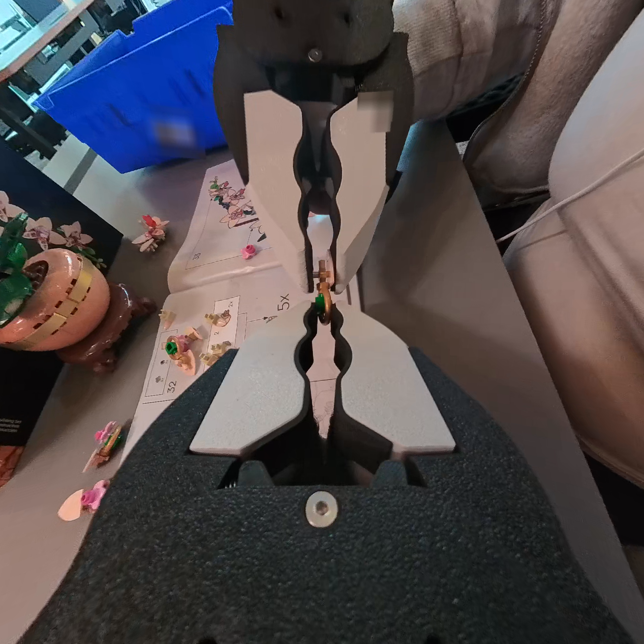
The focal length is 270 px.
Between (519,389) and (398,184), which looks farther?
(398,184)

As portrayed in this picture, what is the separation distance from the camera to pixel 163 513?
0.053 metres

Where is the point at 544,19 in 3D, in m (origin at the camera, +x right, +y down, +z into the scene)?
(0.146, -0.198, 0.177)

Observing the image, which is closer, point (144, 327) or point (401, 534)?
point (401, 534)

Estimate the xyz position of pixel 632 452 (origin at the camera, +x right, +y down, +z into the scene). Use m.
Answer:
(0.189, 0.080, 0.165)

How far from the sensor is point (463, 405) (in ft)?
0.241

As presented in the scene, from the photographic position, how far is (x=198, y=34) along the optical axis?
0.792 feet

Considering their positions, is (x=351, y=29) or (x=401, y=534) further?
(x=351, y=29)

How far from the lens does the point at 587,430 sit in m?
0.186

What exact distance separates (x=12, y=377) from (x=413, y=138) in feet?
1.309

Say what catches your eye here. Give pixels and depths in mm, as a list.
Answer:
- open instruction booklet [223,285]: 236 mm
- black box [52,215]: 263 mm
- green stud [319,302]: 129 mm

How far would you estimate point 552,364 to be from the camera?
19.2cm

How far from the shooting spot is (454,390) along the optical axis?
0.256 feet

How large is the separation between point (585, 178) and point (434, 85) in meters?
0.121

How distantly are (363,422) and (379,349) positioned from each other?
31mm

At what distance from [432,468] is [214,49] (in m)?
0.365

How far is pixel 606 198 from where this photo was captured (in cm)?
14.2

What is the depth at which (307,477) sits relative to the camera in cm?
14.6
